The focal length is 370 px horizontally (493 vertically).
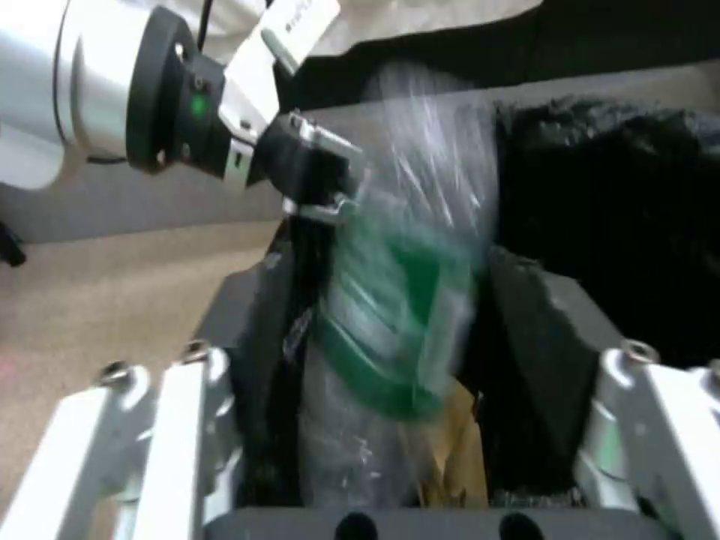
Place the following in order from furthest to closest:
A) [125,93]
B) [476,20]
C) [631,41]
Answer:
1. [631,41]
2. [476,20]
3. [125,93]

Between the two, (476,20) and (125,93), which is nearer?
(125,93)

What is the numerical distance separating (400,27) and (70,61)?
446mm

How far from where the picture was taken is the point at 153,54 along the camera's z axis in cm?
18.2

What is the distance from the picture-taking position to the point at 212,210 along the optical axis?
2.367 feet

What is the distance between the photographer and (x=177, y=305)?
0.64 metres

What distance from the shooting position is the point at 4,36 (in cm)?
16.5

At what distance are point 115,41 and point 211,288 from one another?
0.52 m

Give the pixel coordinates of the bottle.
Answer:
(397, 301)

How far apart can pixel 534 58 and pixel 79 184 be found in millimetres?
830

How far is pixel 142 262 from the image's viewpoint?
69.5 centimetres

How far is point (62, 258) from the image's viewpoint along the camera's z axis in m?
0.70

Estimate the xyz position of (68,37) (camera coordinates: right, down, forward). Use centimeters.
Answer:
(-13.8, -8.3, 17.1)

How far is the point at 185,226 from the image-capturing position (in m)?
0.73

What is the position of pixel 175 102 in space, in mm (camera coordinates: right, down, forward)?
(-98, -67, 192)

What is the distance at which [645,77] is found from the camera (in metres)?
0.70

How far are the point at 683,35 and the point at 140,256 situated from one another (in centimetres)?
106.1

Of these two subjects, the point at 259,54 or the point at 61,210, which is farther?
the point at 61,210
